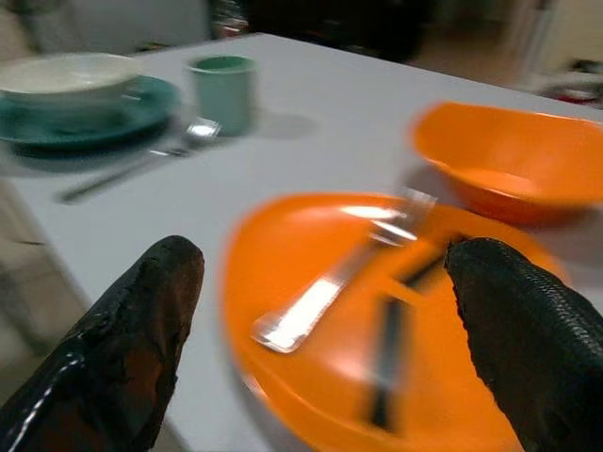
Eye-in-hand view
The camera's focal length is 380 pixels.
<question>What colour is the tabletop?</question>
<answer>White or light grey</answer>
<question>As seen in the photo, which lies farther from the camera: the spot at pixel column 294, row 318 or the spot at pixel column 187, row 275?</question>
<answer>spot at pixel column 294, row 318</answer>
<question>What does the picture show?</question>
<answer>Two black-wrapped gripper fingers reach over an orange plate with utensils on a pale table, with an orange bowl, a green cup and other dishes nearby.</answer>
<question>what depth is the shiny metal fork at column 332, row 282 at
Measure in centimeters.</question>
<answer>26.6</answer>
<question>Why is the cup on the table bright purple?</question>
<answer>The cup isn't purple; it is a pale green.</answer>
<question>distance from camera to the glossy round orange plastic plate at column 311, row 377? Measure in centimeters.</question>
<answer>21.1</answer>
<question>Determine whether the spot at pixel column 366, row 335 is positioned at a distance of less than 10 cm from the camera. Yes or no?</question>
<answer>no</answer>
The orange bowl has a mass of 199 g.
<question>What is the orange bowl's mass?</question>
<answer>The orange bowl's mass is 199 g.</answer>
